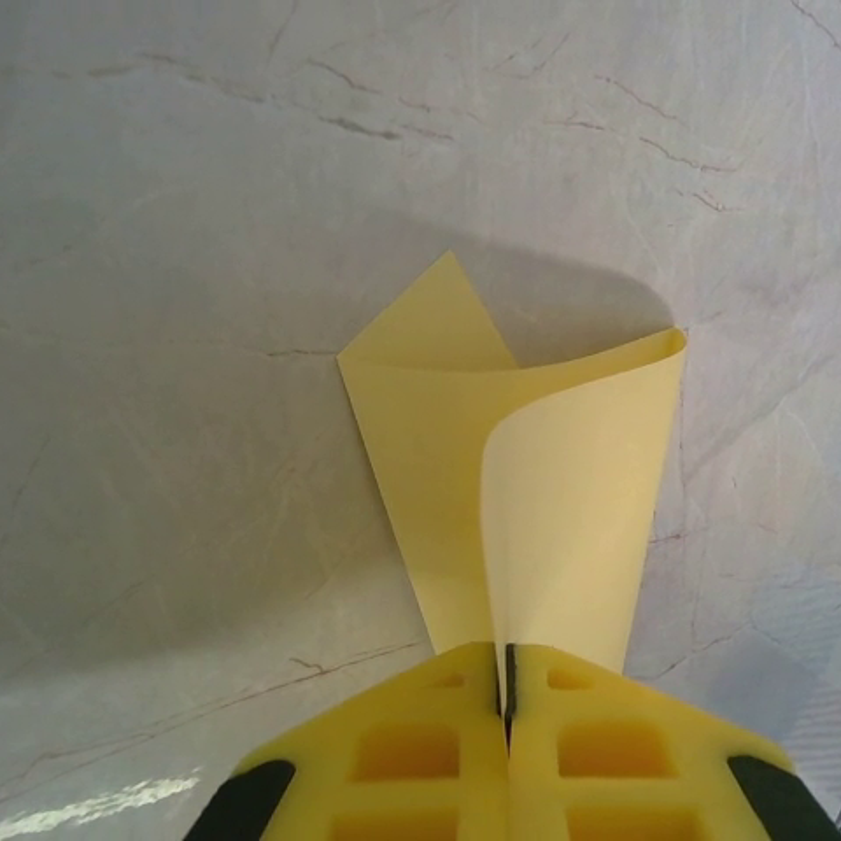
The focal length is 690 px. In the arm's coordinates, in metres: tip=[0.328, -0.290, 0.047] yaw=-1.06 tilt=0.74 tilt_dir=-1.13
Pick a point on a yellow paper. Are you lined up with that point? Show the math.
Yellow paper: at (517, 473)
Going straight down, the gripper lands at: (389, 580)
Offset right in the picture ~ 0.024 m
Offset up in the picture ~ 0.012 m
Picture right, in the arm's axes = (cos(yaw), sin(yaw)) = (cos(-1.06), sin(-1.06)) = (0.489, -0.872)
Picture up, in the arm's axes = (-sin(yaw), cos(yaw)) = (0.872, 0.489)
Move = offset right * picture right + offset up * picture up = 0.024 * (0.489, -0.872) + 0.012 * (0.872, 0.489) = (0.022, -0.015) m
Goal = tip + move = (0.328, -0.290) + (0.022, -0.015) = (0.350, -0.305) m
Length of the move = sqrt(0.022**2 + (-0.015)**2) = 0.027 m
Lined up (within 0.02 m)? 0.027 >= 0.02, so no
